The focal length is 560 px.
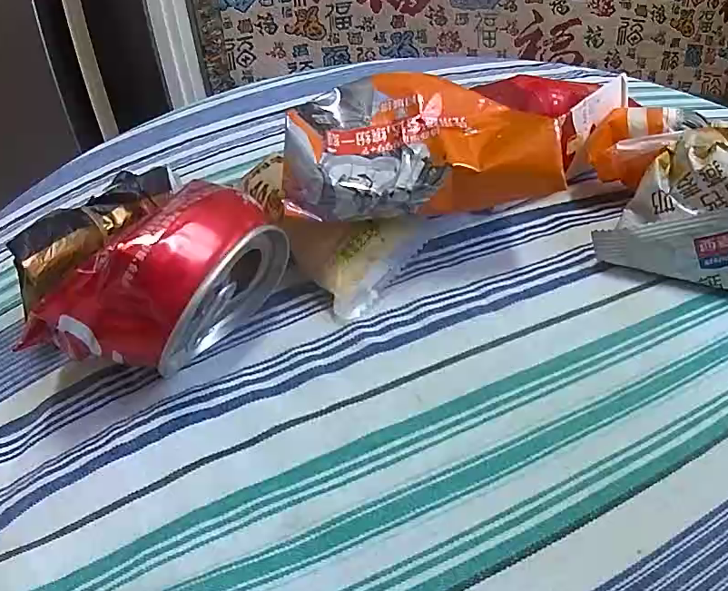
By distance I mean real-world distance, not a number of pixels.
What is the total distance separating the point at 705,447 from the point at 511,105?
0.504 ft

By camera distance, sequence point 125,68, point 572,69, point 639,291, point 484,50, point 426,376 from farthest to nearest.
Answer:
point 484,50
point 125,68
point 572,69
point 639,291
point 426,376

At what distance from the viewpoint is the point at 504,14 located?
0.814 metres

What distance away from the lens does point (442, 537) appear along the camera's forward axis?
0.119 meters

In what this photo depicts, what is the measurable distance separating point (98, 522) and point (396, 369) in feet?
0.321

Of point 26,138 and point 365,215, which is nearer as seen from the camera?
point 365,215

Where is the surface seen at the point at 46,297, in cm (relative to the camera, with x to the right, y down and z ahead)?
(-9.3, -0.5, 14.6)

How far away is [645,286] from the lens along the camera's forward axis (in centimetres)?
18.2

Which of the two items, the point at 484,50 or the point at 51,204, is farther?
the point at 484,50

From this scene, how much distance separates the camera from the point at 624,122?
0.695 feet

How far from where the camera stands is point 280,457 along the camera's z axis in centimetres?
14.4

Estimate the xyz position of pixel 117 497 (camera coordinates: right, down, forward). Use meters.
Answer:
(-0.072, 0.052, 0.140)

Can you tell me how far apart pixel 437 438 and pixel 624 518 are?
0.052m

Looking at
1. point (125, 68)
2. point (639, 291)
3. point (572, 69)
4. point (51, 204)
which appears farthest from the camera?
point (125, 68)

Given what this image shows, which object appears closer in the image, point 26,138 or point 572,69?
point 572,69

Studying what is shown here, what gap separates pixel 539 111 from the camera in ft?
0.692

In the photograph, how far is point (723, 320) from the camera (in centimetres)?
16.5

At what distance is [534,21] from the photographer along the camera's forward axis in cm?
82.0

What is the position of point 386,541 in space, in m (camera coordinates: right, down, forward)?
(0.004, 0.056, 0.120)

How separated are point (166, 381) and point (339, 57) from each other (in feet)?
2.618

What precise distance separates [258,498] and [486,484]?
58 mm

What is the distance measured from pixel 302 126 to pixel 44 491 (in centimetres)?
13.7

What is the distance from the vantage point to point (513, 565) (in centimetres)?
11.0
